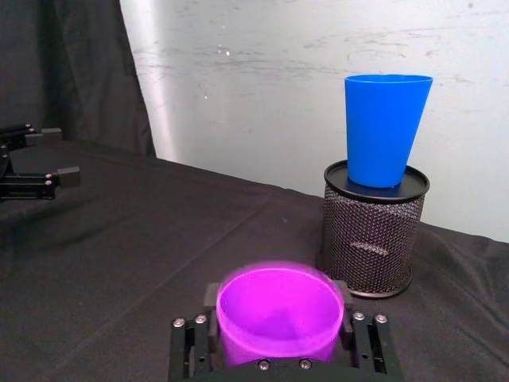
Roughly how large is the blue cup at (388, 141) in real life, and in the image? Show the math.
True span ~ 9.4 cm
Edges: (388, 75), (388, 187)
Apparent span = 187 - 75 = 112 px
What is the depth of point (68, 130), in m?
0.804
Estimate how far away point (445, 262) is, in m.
0.309
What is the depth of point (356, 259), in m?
0.262
